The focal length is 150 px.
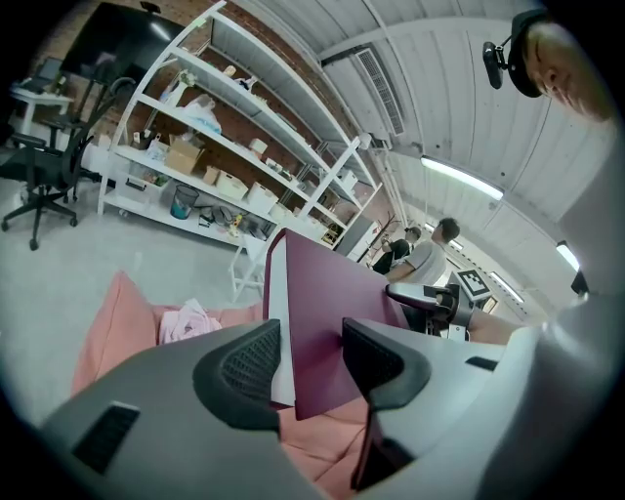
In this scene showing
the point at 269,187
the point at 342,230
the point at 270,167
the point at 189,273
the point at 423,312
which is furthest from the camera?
the point at 342,230

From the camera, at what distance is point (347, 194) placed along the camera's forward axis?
2.241 m

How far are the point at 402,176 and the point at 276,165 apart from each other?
3.233m

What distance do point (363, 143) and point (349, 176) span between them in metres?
0.528

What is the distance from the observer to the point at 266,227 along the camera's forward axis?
233.8 centimetres

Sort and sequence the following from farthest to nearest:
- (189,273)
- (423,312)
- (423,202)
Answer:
(423,202) → (189,273) → (423,312)

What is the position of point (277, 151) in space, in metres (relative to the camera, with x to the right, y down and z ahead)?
(-0.481, -1.285, 1.839)

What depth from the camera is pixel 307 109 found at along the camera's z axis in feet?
4.582

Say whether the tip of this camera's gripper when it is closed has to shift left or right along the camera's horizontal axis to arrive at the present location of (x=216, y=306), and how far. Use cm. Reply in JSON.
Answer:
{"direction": "left", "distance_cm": 78.9}

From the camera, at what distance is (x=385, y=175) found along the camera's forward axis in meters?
2.939

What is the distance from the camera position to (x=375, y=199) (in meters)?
3.606

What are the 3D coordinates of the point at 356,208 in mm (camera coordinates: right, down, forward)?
(1055, -819, 3320)

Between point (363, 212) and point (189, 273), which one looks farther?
point (363, 212)

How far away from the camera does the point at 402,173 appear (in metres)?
3.039

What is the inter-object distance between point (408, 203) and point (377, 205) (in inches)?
39.53

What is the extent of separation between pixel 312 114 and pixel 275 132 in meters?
0.503

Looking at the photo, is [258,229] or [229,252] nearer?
[229,252]

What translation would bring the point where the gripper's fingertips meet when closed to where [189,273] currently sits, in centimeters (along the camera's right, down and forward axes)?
(-107.2, 21.6, 93.8)

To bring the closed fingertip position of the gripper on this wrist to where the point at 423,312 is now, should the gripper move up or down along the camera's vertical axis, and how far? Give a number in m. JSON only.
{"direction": "down", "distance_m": 0.062}

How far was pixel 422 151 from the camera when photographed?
62.96 inches

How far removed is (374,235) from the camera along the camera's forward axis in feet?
10.836

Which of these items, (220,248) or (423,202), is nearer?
(220,248)

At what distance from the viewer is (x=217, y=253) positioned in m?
1.472

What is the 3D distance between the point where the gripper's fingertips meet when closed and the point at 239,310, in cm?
61.2

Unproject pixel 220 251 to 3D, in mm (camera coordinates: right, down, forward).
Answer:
(-1061, 96, 1533)

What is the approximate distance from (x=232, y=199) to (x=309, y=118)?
146.0 cm

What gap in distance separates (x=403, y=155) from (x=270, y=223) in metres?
2.793
